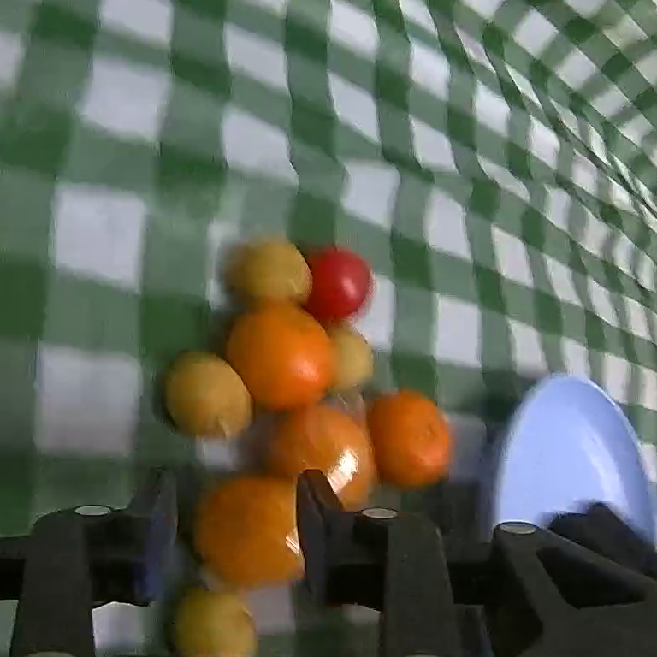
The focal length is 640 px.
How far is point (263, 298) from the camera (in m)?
0.23
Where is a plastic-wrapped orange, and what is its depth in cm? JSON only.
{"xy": [317, 436], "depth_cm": 20.6}
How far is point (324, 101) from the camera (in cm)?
29.6
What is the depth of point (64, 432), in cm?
18.4
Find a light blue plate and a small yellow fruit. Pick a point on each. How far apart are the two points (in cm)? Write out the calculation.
Light blue plate: pixel (569, 452), depth ≈ 32.6 cm
Small yellow fruit: pixel (208, 401), depth ≈ 19.7 cm
Gap in the image plane ≈ 20.4 cm
Depth gap = 32.6 - 19.7 = 12.9 cm
Straight-line distance = sqrt(gap in the image plane^2 + depth gap^2) = sqrt(20.4^2 + 12.9^2) = 24.1 cm
